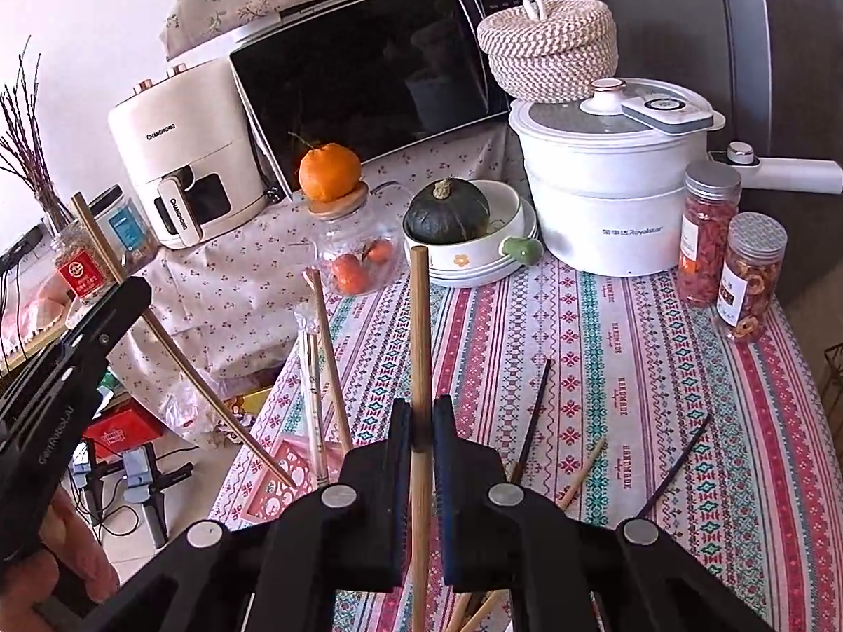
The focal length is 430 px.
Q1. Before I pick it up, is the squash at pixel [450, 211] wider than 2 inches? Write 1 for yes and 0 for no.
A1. 1

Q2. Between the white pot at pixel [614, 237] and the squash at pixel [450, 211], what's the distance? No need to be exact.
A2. About 7 inches.

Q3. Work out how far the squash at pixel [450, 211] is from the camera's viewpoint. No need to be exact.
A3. About 19 inches.

